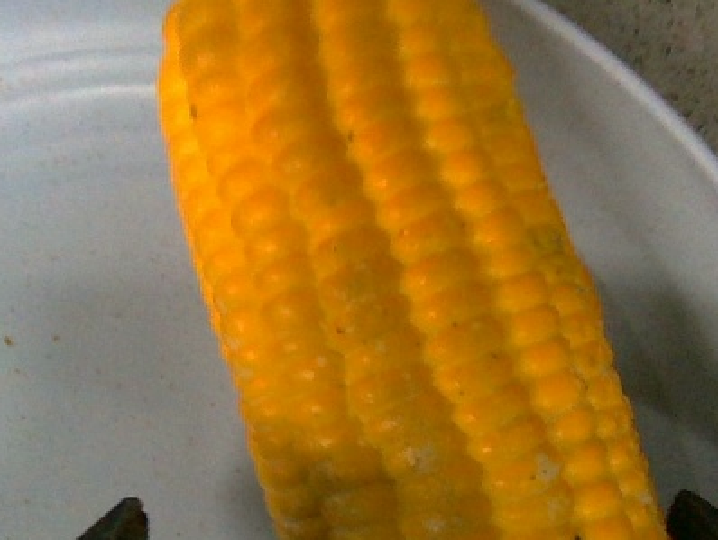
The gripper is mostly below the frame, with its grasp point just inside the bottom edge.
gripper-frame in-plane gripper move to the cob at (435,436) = Right by 0.002 meters; up by 0.024 meters
